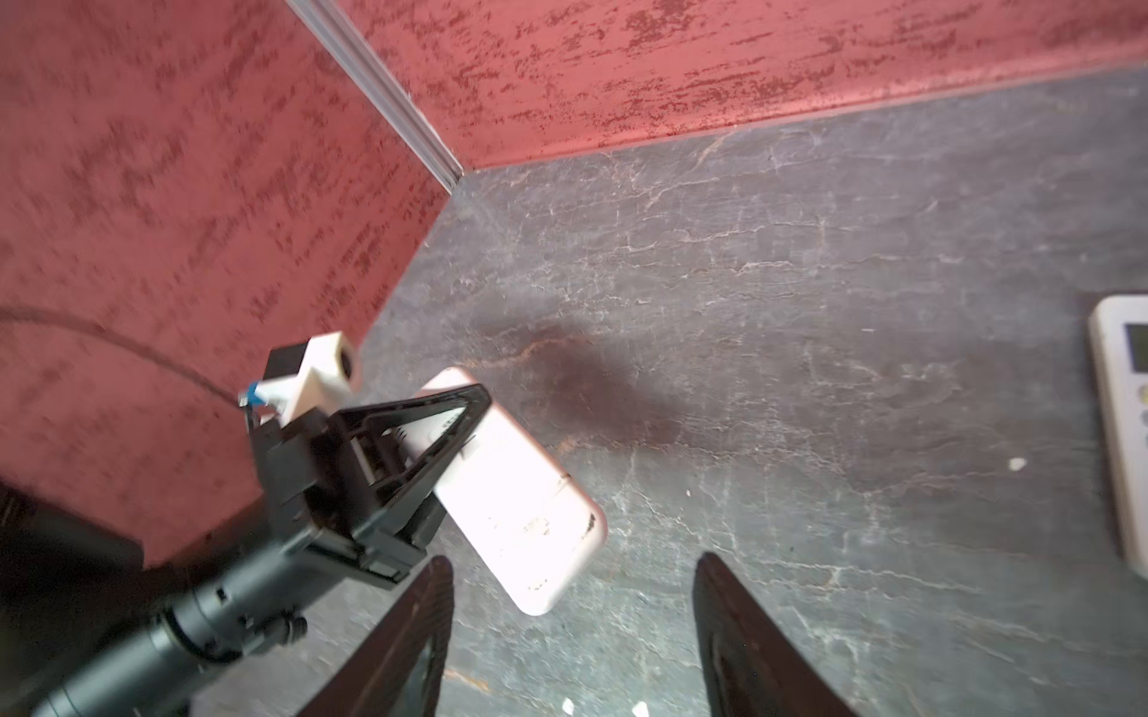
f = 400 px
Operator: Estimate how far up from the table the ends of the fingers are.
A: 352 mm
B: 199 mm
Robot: B
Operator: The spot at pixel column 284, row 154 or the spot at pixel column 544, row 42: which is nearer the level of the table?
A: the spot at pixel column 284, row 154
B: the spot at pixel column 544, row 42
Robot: B
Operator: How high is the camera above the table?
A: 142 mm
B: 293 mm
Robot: B
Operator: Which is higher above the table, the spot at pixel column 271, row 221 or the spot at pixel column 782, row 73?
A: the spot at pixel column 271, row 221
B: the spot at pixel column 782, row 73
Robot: A
